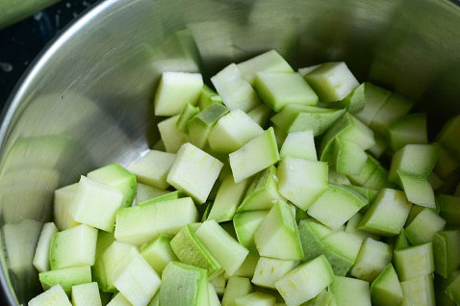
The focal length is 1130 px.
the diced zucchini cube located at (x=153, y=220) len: 25 millimetres
